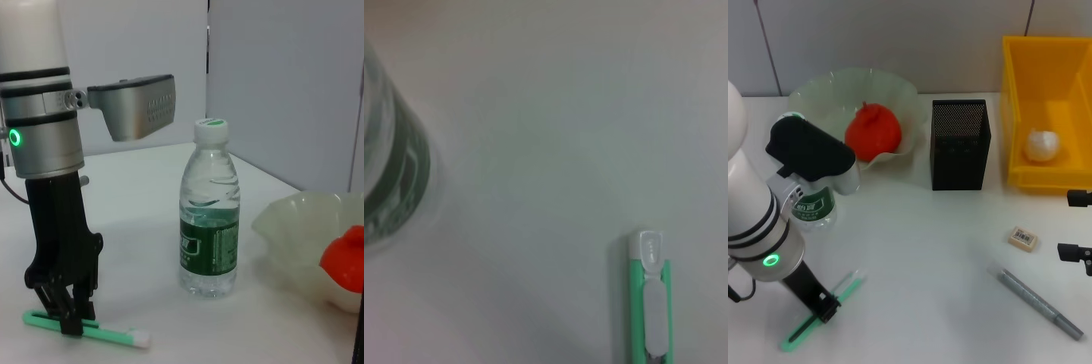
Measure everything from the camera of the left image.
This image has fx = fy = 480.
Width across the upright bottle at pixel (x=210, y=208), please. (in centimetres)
5.9 cm.
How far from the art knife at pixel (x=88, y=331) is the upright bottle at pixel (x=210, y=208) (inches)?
6.2 in.
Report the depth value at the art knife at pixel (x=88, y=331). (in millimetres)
438 mm.
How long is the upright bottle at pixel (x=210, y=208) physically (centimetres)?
18.1 cm.
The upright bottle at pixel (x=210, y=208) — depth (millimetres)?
459 mm.
